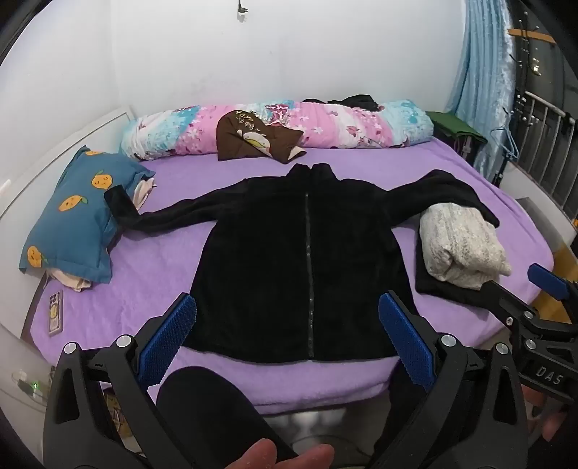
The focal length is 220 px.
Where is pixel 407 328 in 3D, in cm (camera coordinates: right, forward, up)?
(5.1, 7.7, -3.9)

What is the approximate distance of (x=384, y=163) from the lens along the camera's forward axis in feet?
3.17

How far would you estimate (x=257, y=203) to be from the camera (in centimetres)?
68.0

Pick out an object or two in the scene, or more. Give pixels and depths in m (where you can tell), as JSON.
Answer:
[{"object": "bed", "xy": [173, 260], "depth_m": 0.563}, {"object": "jacket", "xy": [300, 260], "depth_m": 0.527}, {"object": "folded cream knit", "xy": [462, 245], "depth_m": 0.368}, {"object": "phone", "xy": [55, 312]}, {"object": "blue pillow", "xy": [80, 217]}]

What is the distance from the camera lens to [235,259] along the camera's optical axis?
0.53 meters

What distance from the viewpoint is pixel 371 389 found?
370mm

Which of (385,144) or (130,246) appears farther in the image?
(385,144)

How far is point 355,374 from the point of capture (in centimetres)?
36.4

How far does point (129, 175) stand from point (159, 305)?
2.009 ft

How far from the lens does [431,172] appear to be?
0.57 metres

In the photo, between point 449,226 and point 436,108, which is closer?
point 449,226

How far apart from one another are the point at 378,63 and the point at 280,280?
1.58 meters

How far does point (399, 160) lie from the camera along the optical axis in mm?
998

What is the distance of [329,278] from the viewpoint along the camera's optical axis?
1.612ft

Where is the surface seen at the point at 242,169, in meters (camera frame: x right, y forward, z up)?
(-0.185, 0.938, 0.295)

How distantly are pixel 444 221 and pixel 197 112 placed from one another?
1307mm

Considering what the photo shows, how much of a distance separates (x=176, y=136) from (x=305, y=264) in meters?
1.01

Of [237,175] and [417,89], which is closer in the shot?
[237,175]
